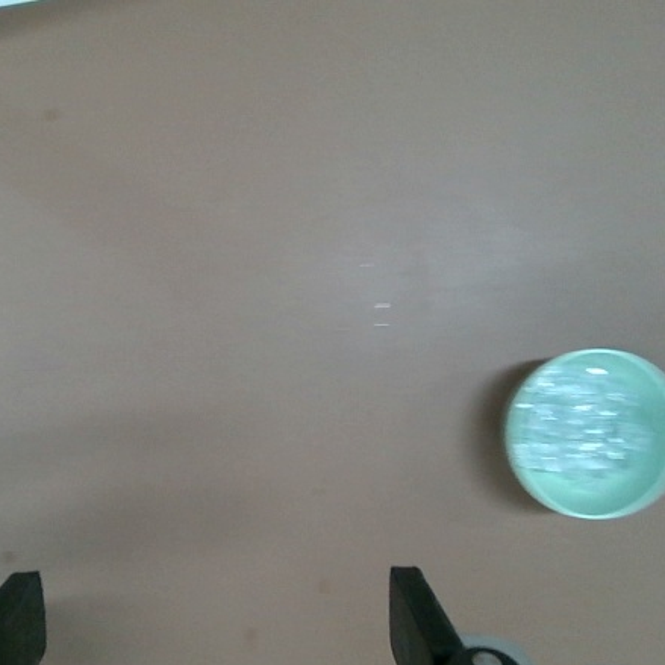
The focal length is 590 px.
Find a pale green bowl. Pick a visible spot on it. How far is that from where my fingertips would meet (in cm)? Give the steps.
Where the fingertips would meet: at (217, 579), depth ≈ 16.4 cm
Pale green bowl: at (627, 397), depth ≈ 48.0 cm
Forward = object depth - fingertip depth = 48.0 - 16.4 = 31.6 cm
Right of the fingertips ≈ 31.8 cm
Down from the fingertips ≈ -3.4 cm
Distance = sqrt(forward^2 + right^2 + down^2) = sqrt(31.6^2 + 31.8^2 + (-3.4)^2) = 45.0 cm
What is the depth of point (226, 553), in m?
0.517
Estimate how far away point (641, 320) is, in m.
0.504
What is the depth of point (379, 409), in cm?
51.0
